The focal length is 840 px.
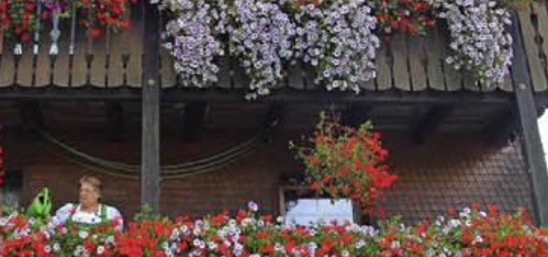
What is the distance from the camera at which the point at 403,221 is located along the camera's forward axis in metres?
10.5

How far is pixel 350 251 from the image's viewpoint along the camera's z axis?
7.18m

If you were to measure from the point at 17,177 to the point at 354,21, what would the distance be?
4679mm

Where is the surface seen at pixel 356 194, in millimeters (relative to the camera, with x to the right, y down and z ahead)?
(873, 702, 9034)

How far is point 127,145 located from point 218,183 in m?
1.25

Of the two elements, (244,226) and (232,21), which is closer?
(244,226)

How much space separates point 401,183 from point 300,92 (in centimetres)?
260

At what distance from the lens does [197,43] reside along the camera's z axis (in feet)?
27.5

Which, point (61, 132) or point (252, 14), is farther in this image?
point (61, 132)

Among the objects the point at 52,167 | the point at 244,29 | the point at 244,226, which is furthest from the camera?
the point at 52,167

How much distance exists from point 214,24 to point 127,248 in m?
2.80

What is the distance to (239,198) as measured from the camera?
34.2 ft

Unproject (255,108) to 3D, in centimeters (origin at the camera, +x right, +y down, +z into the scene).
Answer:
(-23, -25, 1015)

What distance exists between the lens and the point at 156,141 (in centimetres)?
831

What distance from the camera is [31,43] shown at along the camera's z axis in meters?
8.54

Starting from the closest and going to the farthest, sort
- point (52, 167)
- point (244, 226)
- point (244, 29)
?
1. point (244, 226)
2. point (244, 29)
3. point (52, 167)

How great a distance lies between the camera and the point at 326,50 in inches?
344

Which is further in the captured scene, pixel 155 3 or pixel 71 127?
pixel 71 127

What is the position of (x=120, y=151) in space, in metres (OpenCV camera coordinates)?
(-1.93, 0.29, 10.48)

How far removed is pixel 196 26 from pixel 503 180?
493 centimetres

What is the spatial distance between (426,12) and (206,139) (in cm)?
317

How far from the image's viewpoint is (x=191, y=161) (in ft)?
34.6

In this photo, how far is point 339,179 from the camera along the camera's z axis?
357 inches
